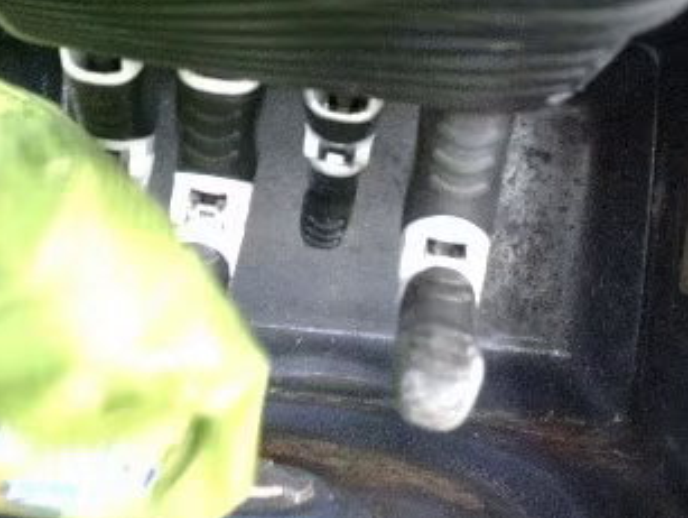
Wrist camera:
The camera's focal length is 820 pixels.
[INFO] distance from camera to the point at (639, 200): 39.1 centimetres
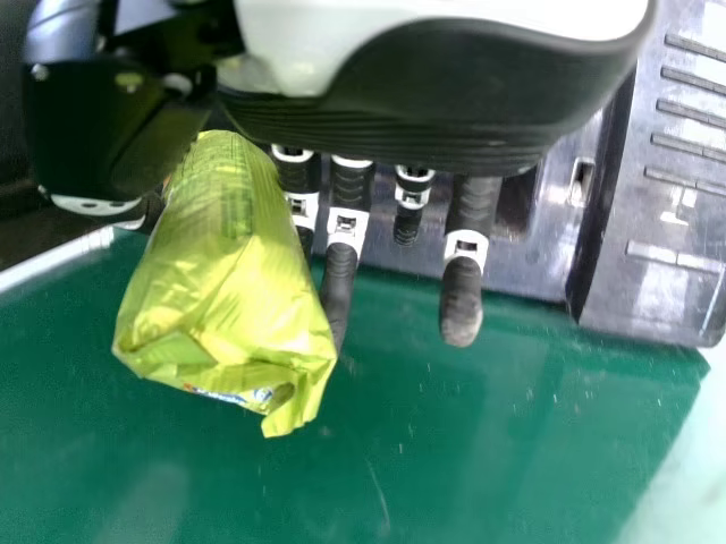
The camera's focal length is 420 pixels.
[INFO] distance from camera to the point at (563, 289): 24.6 centimetres
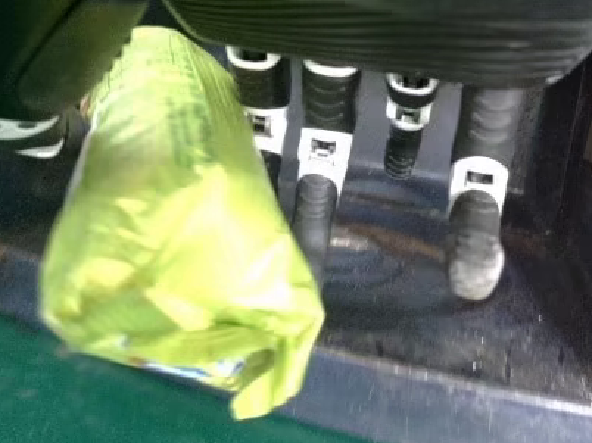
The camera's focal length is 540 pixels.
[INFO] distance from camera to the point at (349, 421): 20.8 centimetres
